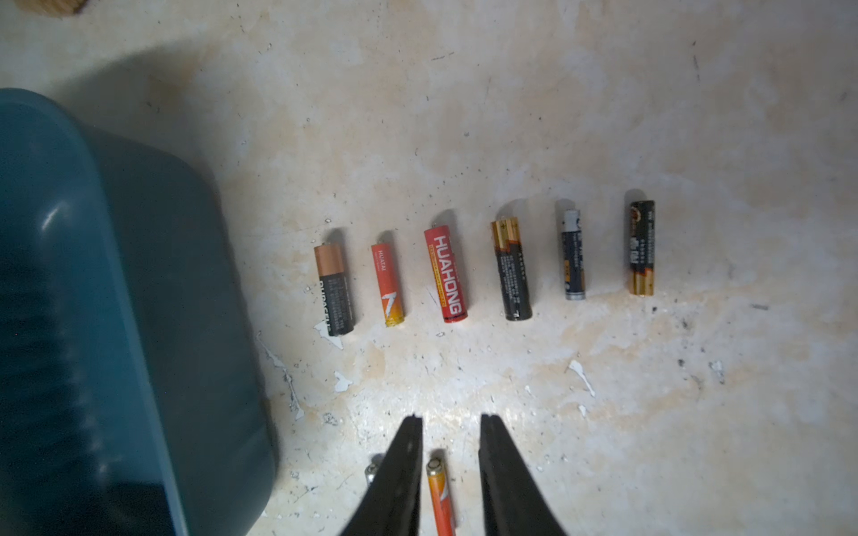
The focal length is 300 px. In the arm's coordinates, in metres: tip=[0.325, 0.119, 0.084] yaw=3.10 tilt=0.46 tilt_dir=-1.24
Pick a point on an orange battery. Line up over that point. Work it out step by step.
Orange battery: pixel (439, 496)
Spot straight below the gripper: (470, 356)
Error right in the picture ≈ -0.015 m
Error up in the picture ≈ -0.073 m
Picture right, in the arm's axes = (cos(yaw), sin(yaw)) = (cos(3.10), sin(3.10)) = (-0.999, 0.042)
Picture up, in the arm's axes = (-sin(yaw), cos(yaw)) = (-0.042, -0.999)
Move = error right × picture right + error up × picture up = -0.015 × (-0.999, 0.042) + (-0.073) × (-0.042, -0.999) = (0.018, 0.072) m
Goal = tip + move = (0.325, 0.119) + (0.018, 0.072) = (0.343, 0.191) m
Length of the move = √(0.018² + 0.072²) = 0.074 m
Lined up before the move (within 0.02 m)? 0.074 ≥ 0.02, so no
